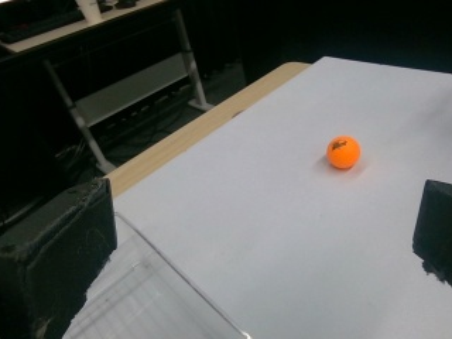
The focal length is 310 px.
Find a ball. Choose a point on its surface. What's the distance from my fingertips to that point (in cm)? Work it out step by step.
Where the fingertips would meet: at (263, 189), depth ≈ 11.4 cm
Ball: at (343, 150), depth ≈ 37.1 cm
Forward = object depth - fingertip depth = 37.1 - 11.4 = 25.7 cm
Right of the fingertips ≈ 11.9 cm
Down from the fingertips ≈ -3.1 cm
Total distance = √(forward² + right² + down²) = √(25.7² + 11.9² + (-3.1)²) = 28.5 cm
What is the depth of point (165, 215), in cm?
39.1
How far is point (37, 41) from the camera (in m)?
1.003
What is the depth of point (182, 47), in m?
1.802
